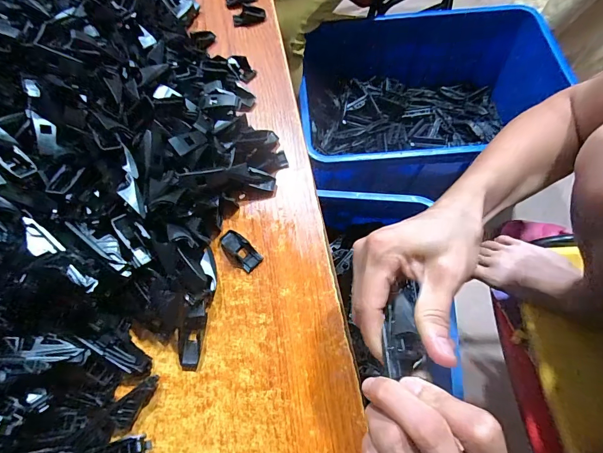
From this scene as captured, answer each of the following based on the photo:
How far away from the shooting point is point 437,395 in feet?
0.60

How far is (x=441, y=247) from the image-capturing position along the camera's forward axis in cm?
21.6

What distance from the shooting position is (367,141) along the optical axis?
2.541 feet

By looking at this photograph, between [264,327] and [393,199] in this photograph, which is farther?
[393,199]

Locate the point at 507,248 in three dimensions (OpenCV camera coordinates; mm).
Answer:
(290, 31, 508)

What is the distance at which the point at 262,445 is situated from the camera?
254mm

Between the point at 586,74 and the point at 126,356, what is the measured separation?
1339 millimetres

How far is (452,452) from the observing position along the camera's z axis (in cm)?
16.5

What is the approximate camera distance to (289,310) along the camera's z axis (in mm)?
293

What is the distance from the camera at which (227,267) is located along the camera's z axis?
309 mm

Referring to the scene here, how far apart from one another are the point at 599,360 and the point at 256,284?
440 mm

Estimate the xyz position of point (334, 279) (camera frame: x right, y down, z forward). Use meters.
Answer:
(0.028, 0.045, 0.303)

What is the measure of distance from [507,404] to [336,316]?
2.322 feet

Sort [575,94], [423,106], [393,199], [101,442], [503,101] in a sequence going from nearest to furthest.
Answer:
1. [101,442]
2. [575,94]
3. [393,199]
4. [423,106]
5. [503,101]

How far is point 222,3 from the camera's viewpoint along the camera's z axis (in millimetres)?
448

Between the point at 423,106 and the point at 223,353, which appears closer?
the point at 223,353

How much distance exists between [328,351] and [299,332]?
1.06 inches

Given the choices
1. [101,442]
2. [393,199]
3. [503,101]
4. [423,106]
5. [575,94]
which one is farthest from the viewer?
[503,101]

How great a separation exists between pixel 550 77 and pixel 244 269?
113.9 cm

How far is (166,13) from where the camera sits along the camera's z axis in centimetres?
39.5

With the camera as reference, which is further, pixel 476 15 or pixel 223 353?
pixel 476 15

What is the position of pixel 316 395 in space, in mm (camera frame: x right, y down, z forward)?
(11, 127, 267)

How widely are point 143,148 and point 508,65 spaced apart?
3.544 ft
